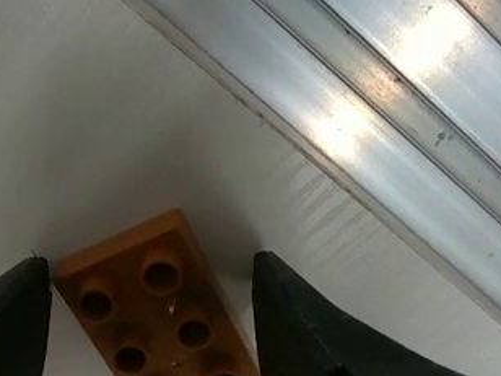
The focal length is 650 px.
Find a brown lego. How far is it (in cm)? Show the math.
Pixel: (143, 293)
Edge pixels: (115, 375), (228, 317)
Size in pixels = sqrt((228 - 115)^2 + (375 - 317)^2) = 127 px
Real size ≈ 2.9 cm
Distance = focal length * real size / size in pixels = 650 * 2.9 / 127 = 14.8 cm
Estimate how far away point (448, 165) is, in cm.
16.0
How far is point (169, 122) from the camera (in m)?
0.138
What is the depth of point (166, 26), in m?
0.135
